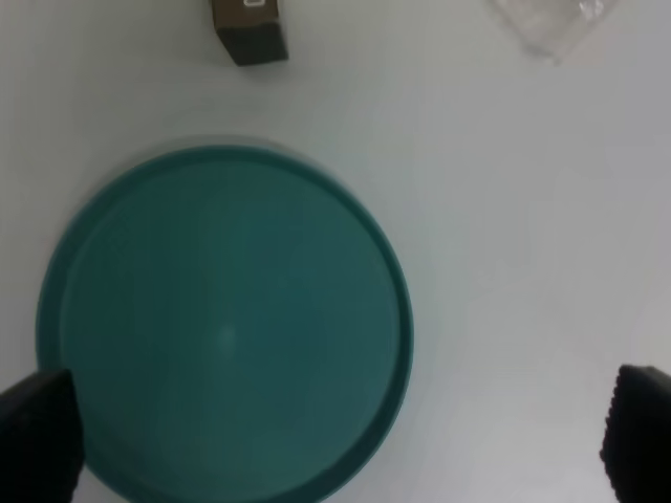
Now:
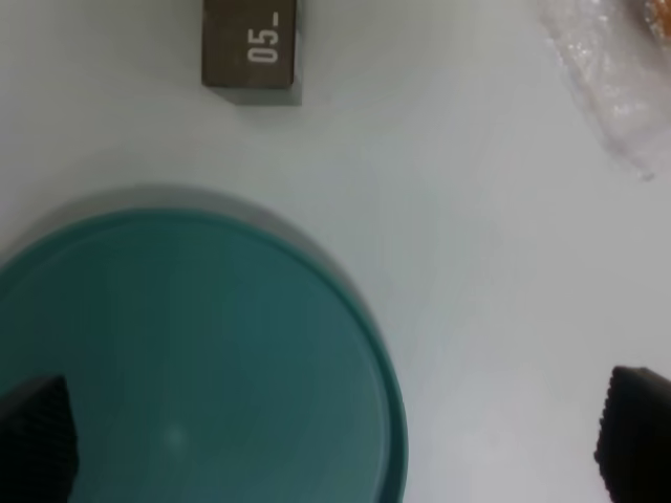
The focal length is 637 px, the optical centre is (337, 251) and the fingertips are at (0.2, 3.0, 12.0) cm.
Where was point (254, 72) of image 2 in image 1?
[249, 14]
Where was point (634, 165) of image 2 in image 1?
[545, 55]
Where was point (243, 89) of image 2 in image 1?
[244, 27]
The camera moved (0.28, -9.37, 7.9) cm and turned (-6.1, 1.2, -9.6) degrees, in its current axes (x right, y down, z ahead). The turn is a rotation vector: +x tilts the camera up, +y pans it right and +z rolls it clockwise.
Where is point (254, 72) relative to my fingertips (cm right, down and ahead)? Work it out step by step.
In image 1: (249, 14)
Lens distortion: small
Corrected for the turn = (249, 14) rotated by (6.1, -1.2, 9.6) degrees = (280, -81)
Shift in y = -81 - 72 = -153 px
Pixels from centre = -81 - 251 = -332 px
Depth = (focal length * move down - pixels from centre * move ahead) / shift = (637 * (-9.37) - (-332) * 7.9) / (-153) = (-5968.69 - (-2622.8)) / (-153) = -3345.89 / (-153) = 21.9 cm
Right of the camera = (x - centre x) * depth / focal length = (254 - 337) * 21.9 / 637 = -2.9 cm
Down from the camera = (y - centre y) * depth / focal length = (72 - 251) * 21.9 / 637 = -6.2 cm
From the fingertips = (right, down, depth) - fingertips = (-2.9, -6.2, 21.9) - (0.2, 3.0, 12.0) = (-3.1, -9.2, 9.9) cm
Would the fingertips close on that exact spot? no
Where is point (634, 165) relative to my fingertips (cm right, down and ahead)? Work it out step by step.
In image 1: (545, 55)
Lens distortion: small
Corrected for the turn = (545, 55) rotated by (6.1, -1.2, 9.6) degrees = (574, 18)
Shift in y = 18 - 165 = -147 px
Pixels from centre = 18 - 251 = -233 px
Depth = (focal length * move down - pixels from centre * move ahead) / shift = (637 * (-9.37) - (-233) * 7.9) / (-147) = (-5968.69 - (-1840.7)) / (-147) = -4127.99 / (-147) = 28.1 cm
Right of the camera ~ 12.9 cm
Down from the camera ~ -3.8 cm
From the fingertips = (right, down, depth) - fingertips = (12.9, -3.8, 28.1) - (0.2, 3.0, 12.0) = (12.7, -6.8, 16.1) cm
Would the fingertips close on that exact spot? no
